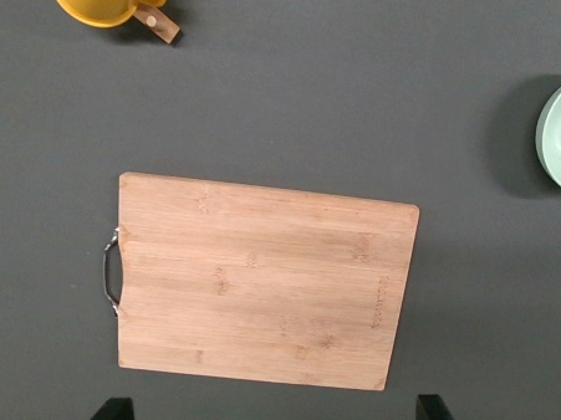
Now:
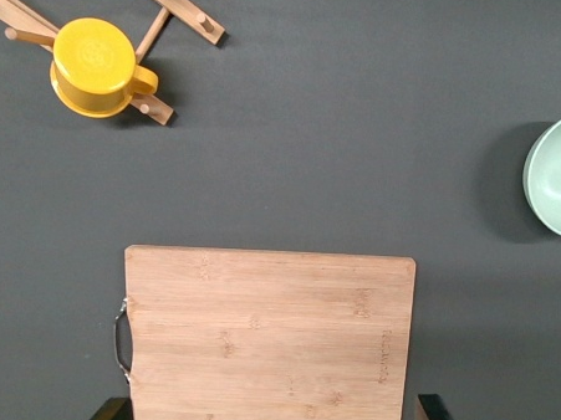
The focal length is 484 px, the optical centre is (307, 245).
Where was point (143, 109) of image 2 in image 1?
[150, 22]
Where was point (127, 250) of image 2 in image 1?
[122, 177]
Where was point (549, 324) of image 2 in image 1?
[542, 280]
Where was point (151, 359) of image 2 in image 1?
[141, 292]
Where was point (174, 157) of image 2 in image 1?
[177, 80]
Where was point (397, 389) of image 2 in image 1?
[388, 335]
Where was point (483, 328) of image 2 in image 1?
[478, 280]
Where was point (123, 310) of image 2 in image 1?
[115, 239]
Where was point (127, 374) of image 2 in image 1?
[115, 306]
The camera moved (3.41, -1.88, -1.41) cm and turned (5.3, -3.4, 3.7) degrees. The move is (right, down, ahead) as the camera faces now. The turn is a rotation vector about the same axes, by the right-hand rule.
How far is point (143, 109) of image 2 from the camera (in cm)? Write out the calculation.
In image 1: (150, 22)
Lens distortion: small
With the camera's turn undone = (150, 22) rotated by (-5.3, 3.4, -3.7) degrees = (174, 86)
Disparity in x = 174 − 143 = 31 px
Pixels from centre = 174 − 307 = -133 px
Depth = (focal length × move right − pixels from centre × move ahead) / disparity = (484 × 3.41 − (-133) × (-1.41)) / 31 = (1650.44 − 187.53) / 31 = 1462.91 / 31 = 47.2 cm
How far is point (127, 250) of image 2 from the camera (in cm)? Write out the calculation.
In image 1: (122, 177)
Lens distortion: small
With the camera's turn undone = (122, 177) rotated by (-5.3, 3.4, -3.7) degrees = (153, 234)
Disparity in x = 153 − 127 = 26 px
Pixels from centre = 153 − 307 = -154 px
Depth = (focal length × move right − pixels from centre × move ahead) / disparity = (484 × 3.41 − (-154) × (-1.41)) / 26 = (1650.44 − 217.14) / 26 = 1433.3 / 26 = 55.1 cm
